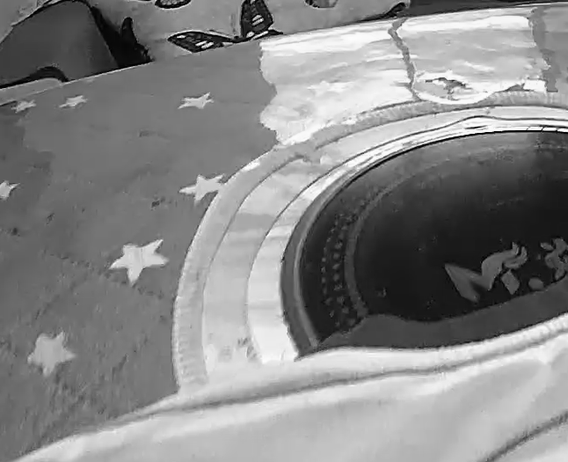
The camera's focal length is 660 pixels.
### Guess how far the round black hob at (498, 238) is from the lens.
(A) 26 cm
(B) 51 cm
(A) 26 cm

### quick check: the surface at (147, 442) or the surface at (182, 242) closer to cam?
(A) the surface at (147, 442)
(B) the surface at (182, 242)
(A) the surface at (147, 442)

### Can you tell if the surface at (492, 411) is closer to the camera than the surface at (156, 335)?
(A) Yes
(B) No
(A) Yes

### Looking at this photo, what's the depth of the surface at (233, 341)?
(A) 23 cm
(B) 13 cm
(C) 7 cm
(A) 23 cm

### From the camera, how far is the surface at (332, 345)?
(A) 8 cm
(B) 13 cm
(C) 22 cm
(C) 22 cm

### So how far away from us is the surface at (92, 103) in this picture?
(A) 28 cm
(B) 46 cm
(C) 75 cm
(B) 46 cm

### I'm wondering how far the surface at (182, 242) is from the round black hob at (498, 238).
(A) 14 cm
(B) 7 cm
(A) 14 cm

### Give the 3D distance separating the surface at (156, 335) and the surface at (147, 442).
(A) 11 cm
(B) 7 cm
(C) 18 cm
(B) 7 cm

